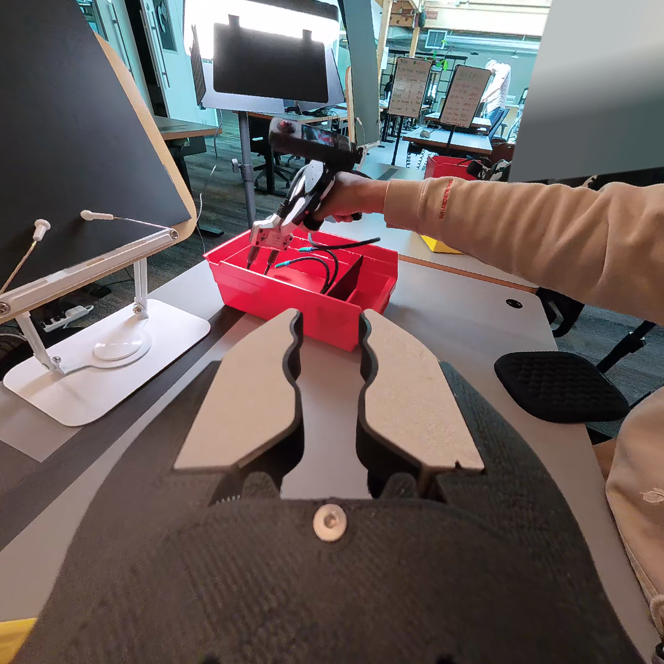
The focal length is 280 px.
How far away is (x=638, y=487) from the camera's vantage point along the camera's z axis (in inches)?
11.70

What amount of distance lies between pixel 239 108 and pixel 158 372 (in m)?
0.592

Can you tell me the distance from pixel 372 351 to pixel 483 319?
0.559 meters

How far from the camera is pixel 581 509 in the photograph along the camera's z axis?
1.031ft

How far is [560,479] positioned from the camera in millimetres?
337

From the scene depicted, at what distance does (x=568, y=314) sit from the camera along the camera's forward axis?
105.8 centimetres

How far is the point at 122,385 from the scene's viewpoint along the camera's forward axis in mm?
375

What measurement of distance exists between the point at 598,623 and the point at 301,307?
0.413 meters

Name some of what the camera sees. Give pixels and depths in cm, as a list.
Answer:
- floor (222, 212): 277.6 cm
- black padded armrest (556, 384): 42.6 cm
- grey desk (467, 312): 58.6 cm
- lit panel lamp (266, 61): 40.1 cm
- white stand (108, 363): 39.5 cm

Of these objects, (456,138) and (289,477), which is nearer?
(289,477)

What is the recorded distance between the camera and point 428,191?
40.3cm

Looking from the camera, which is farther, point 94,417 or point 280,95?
point 280,95

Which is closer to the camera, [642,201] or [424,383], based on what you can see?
[424,383]

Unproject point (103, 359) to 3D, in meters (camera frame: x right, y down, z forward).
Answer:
(-0.325, 0.039, 0.396)

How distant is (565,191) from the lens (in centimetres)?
33.4

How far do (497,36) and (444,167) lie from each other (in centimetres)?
549.3

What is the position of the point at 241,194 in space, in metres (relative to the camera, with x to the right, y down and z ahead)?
(-1.039, -1.589, 3.213)

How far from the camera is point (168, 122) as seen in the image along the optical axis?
6.076 ft
